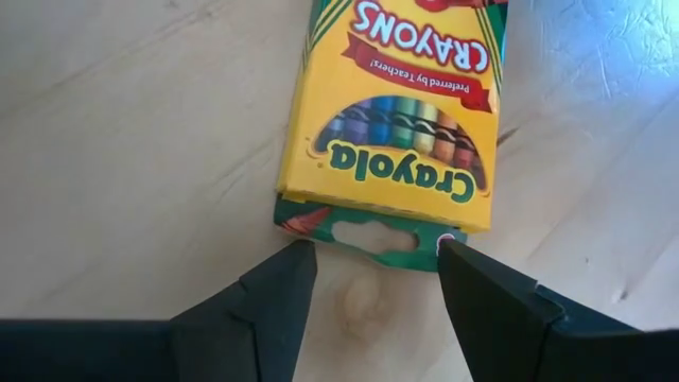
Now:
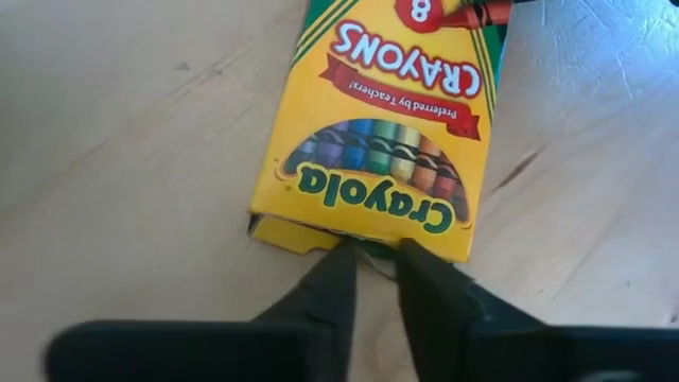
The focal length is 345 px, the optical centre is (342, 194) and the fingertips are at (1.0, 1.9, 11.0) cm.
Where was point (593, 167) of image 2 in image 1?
[569, 147]
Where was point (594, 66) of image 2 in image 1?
[576, 53]
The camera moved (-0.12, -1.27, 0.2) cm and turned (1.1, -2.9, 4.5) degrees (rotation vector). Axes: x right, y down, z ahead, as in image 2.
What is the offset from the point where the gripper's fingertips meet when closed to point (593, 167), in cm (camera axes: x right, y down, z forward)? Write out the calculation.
Same point in image 1: (569, 147)
Lens distortion: small
With the camera's turn undone = (569, 147) rotated by (-1.1, 2.9, -4.5) degrees = (590, 133)
Disparity in y = 133 - 167 = -34 px
Pixels from centre = 133 - 194 = -61 px
Depth = (focal length * move down - pixels from centre * move ahead) / disparity = (345 * (-1.27) - (-61) * 0.2) / (-34) = (-438.15 - (-12.2)) / (-34) = -425.95 / (-34) = 12.5 cm
Right of the camera = (x - centre x) * depth / focal length = (593 - 342) * 12.5 / 345 = 9.1 cm
Down from the camera = (y - centre y) * depth / focal length = (167 - 194) * 12.5 / 345 = -1.0 cm
Offset = (right, down, depth) - fingertips = (9.1, -1.0, 12.5) - (1.0, 1.9, 11.0) = (8.1, -2.9, 1.5) cm
Between the fingers? no
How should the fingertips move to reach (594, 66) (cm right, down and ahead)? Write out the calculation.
Same point in image 1: (576, 53)
Lens distortion: small
With the camera's turn undone = (576, 53) rotated by (-1.1, 2.9, -4.5) degrees = (588, 37)
Disparity in y = 37 - 66 = -29 px
Pixels from centre = 37 - 194 = -157 px
Depth = (focal length * move down - pixels from centre * move ahead) / disparity = (345 * (-1.27) - (-157) * 0.2) / (-29) = (-438.15 - (-31.4)) / (-29) = -406.75 / (-29) = 14.0 cm
Right of the camera: about 10.4 cm
Down from the camera: about -5.3 cm
Offset = (right, down, depth) - fingertips = (10.4, -5.3, 14.0) - (1.0, 1.9, 11.0) = (9.4, -7.2, 3.0) cm
Between the fingers? no
